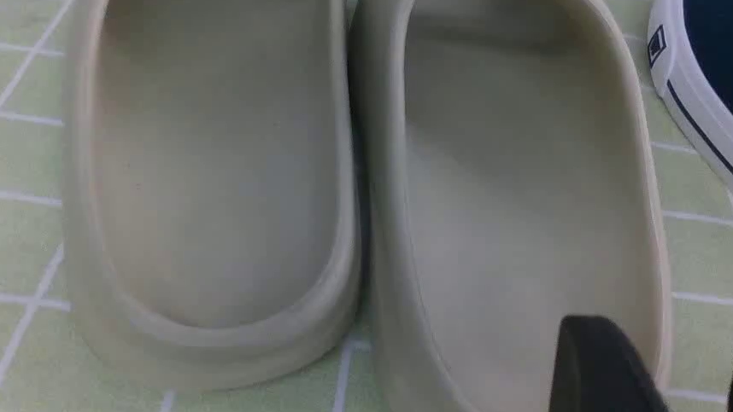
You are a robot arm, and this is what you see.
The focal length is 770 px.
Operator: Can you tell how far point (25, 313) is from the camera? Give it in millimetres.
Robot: 237 mm.
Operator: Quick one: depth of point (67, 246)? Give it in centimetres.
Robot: 22 cm.
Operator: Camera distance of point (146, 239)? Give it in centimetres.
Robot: 24 cm.
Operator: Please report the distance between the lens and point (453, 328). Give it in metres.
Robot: 0.24 m.
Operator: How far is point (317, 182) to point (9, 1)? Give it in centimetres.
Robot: 19 cm.
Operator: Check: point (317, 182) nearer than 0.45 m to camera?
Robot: Yes.
